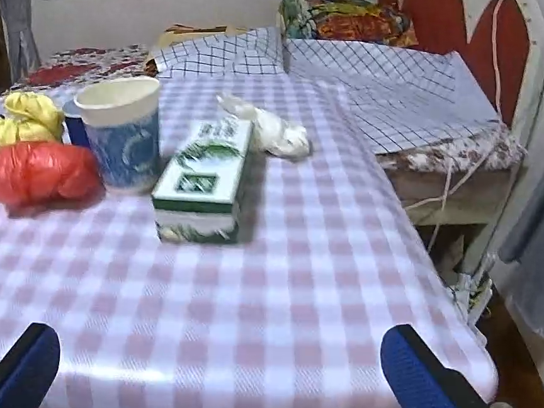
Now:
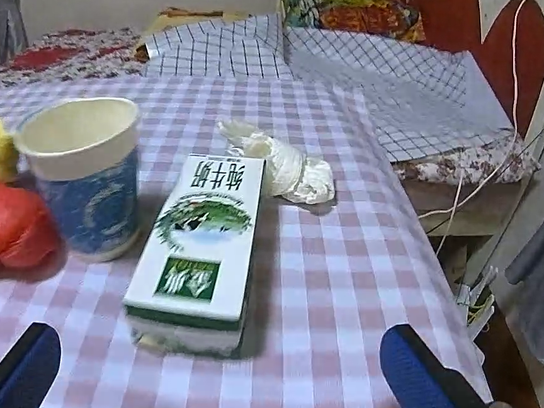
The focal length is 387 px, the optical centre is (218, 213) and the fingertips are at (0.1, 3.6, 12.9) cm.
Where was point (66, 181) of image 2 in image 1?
[110, 128]
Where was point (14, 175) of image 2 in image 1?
[60, 142]
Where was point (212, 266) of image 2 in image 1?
[213, 177]
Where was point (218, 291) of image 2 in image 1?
[217, 188]
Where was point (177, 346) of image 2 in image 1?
[189, 233]
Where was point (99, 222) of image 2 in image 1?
[132, 159]
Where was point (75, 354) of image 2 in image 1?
[114, 249]
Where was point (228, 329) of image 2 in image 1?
[226, 212]
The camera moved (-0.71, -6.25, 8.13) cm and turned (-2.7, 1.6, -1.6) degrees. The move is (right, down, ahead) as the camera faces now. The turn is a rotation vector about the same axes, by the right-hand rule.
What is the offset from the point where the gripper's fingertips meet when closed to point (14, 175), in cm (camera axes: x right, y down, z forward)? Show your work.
Match in image 1: (60, 142)
Lens distortion: large, but it has little effect on this depth
Corrected for the turn = (60, 142) rotated by (2.7, -1.6, 1.6) degrees = (48, 117)
Shift in y = 117 - 175 = -58 px
Pixels from centre = 117 - 213 = -96 px
Depth = (focal length · move down - pixels from centre · move ahead) / shift = (387 · (-6.25) - (-96) · 8.13) / (-58) = (-2418.75 - (-780.48)) / (-58) = -1638.27 / (-58) = 28.2 cm
Right of the camera ≈ -16.6 cm
Down from the camera ≈ -3.1 cm
Offset = (right, down, depth) - fingertips = (-16.6, -3.1, 28.2) - (0.1, 3.6, 12.9) = (-16.7, -6.7, 15.3) cm
Between the fingers? no
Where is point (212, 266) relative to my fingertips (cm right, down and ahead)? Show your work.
Match in image 1: (213, 177)
Lens distortion: small
Corrected for the turn = (213, 177) rotated by (2.7, -1.6, 1.6) degrees = (203, 158)
Shift in y = 158 - 266 = -108 px
Pixels from centre = 158 - 213 = -55 px
Depth = (focal length · move down - pixels from centre · move ahead) / shift = (387 · (-6.25) - (-55) · 8.13) / (-108) = (-2418.75 - (-447.15)) / (-108) = -1971.6 / (-108) = 18.3 cm
Right of the camera = (x - centre x) · depth / focal length = (212 - 218) · 18.3 / 387 = -0.3 cm
Down from the camera = (y - centre y) · depth / focal length = (266 - 213) · 18.3 / 387 = 2.5 cm
Offset = (right, down, depth) - fingertips = (-0.3, 2.5, 18.3) - (0.1, 3.6, 12.9) = (-0.4, -1.1, 5.4) cm
Between the fingers? no
